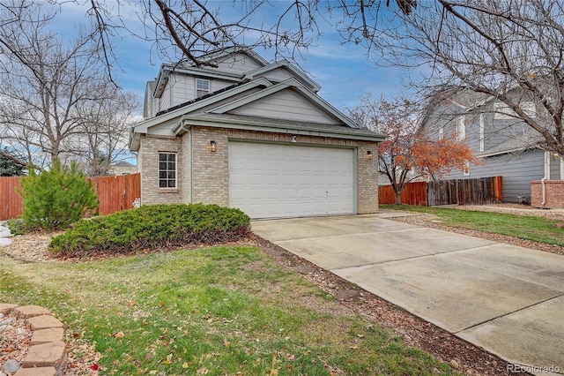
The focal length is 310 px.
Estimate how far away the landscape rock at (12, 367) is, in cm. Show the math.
Edges: (1, 366), (20, 366)
Actual span ≈ 12.9 cm
Span in the image = 20 − 1 = 19 px
Distance from the camera = focal length × actual span / span in the image = 310 × 12.9 / 19 = 210.5 cm
